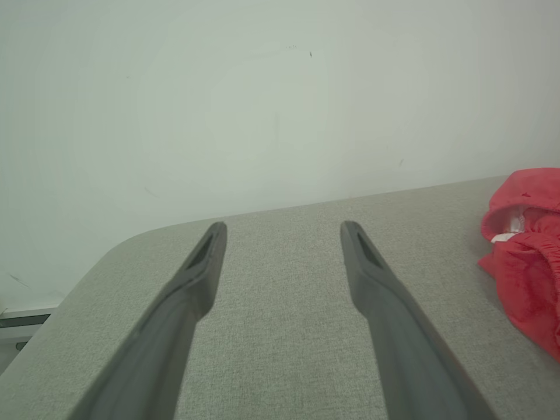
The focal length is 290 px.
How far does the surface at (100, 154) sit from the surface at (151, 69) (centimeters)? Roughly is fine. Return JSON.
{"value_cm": 22}

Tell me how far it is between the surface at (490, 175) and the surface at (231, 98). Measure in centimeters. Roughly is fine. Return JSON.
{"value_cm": 62}

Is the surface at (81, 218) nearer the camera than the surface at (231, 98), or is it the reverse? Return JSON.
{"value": "surface at (231, 98)"}

